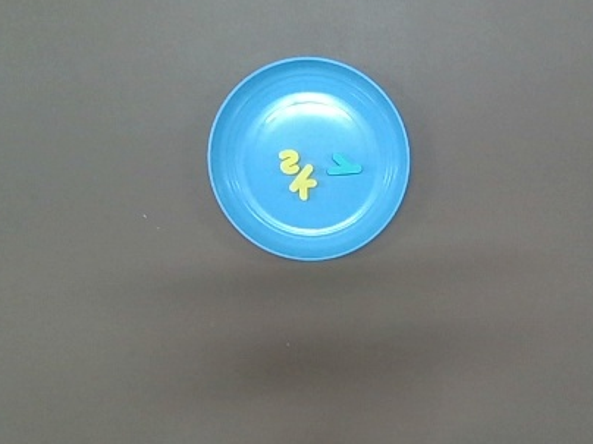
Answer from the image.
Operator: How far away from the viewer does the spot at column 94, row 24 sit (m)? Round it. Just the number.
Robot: 0.59
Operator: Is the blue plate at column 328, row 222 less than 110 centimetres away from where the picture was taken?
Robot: yep
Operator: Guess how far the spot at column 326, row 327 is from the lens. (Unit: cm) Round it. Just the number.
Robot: 62
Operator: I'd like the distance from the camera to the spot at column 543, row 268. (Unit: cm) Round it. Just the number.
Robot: 59
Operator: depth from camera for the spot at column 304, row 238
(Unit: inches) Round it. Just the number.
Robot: 23
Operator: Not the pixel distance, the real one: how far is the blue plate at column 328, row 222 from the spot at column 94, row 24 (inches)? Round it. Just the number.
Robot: 12
